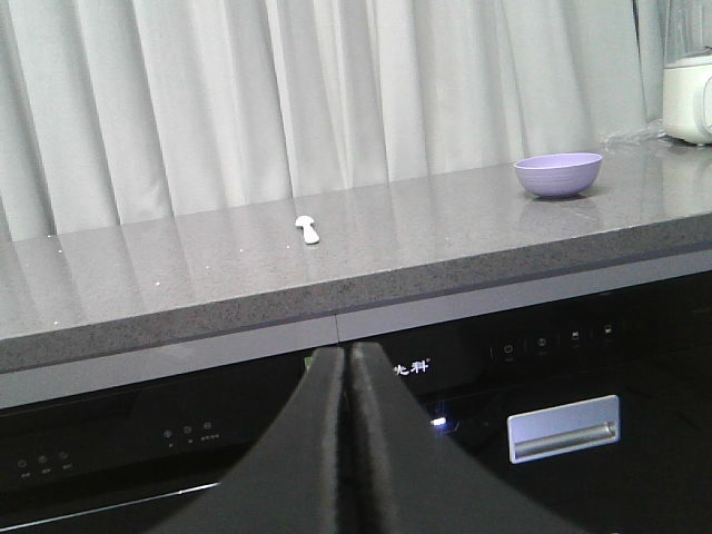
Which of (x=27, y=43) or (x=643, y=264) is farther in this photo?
(x=27, y=43)

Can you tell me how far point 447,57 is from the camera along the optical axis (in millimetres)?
1261

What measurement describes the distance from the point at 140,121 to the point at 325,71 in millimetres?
416

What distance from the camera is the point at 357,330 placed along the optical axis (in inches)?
27.31

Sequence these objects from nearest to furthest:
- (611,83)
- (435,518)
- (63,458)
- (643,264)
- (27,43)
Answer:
(435,518)
(63,458)
(643,264)
(27,43)
(611,83)

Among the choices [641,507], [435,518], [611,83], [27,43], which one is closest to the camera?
[435,518]

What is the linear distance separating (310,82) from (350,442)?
1181mm

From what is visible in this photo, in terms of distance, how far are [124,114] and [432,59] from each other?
2.261 feet

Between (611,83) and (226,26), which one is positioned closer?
(226,26)

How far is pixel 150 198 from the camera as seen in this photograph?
4.033ft

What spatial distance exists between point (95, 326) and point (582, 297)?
1.986 feet

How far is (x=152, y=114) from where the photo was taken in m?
1.196

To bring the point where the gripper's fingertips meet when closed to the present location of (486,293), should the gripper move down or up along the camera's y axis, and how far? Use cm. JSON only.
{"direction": "down", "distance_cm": 3.3}

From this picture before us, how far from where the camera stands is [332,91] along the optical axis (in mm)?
1239

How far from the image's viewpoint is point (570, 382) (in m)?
0.755

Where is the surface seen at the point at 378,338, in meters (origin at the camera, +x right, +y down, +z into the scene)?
(0.044, 0.122, 0.702)

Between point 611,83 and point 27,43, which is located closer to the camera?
point 27,43

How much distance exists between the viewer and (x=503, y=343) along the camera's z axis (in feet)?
2.386

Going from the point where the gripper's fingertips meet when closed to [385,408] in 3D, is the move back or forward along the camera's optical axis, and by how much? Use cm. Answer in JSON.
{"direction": "back", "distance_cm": 3.1}

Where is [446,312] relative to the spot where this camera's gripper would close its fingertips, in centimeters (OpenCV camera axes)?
(13.0, 5.8, 58.2)

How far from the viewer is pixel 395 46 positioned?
47.54 inches

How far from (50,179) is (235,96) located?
43.9cm

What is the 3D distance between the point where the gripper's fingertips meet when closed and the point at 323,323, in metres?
0.569

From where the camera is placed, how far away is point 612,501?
81.6cm

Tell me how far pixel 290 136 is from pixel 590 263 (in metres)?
0.726

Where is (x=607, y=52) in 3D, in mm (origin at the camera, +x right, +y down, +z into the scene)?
(616, -446, 1300)

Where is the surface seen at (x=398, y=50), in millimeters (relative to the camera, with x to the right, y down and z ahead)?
(119, -422, 1210)
